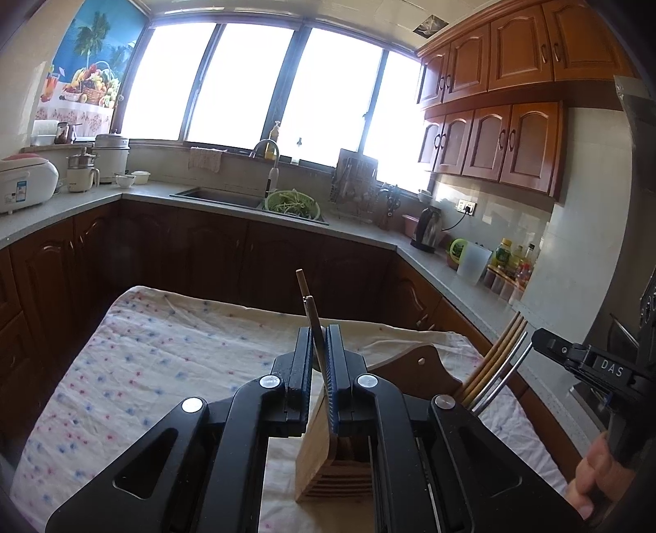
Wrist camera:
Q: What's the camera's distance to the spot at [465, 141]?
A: 108 centimetres
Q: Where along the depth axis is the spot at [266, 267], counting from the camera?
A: 119 centimetres
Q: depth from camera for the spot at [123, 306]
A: 36 centimetres
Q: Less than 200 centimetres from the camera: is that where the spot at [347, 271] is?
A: Yes
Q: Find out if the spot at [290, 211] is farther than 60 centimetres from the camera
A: Yes
